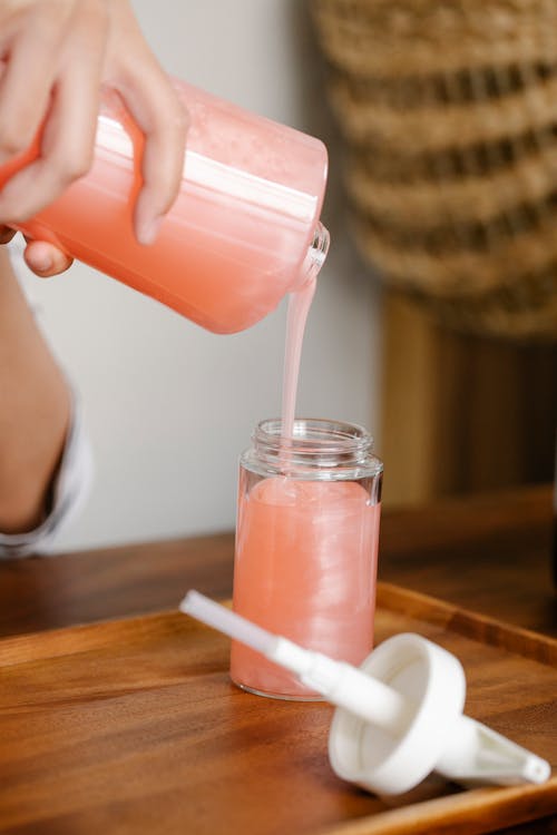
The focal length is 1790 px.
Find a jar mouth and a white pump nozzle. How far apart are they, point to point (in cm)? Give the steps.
Jar mouth: pixel (314, 445), depth ≈ 82.8 cm
White pump nozzle: pixel (390, 708), depth ≈ 71.1 cm
Gap across the image ≈ 10.6 cm
Depth gap = 82.8 - 71.1 = 11.7 cm
Total distance = √(gap across the image² + depth gap²) = √(10.6² + 11.7²) = 15.8 cm
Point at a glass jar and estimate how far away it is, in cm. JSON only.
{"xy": [306, 546], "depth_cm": 80.9}
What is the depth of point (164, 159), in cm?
71.4
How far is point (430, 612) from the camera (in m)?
0.941
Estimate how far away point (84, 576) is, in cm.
102.7
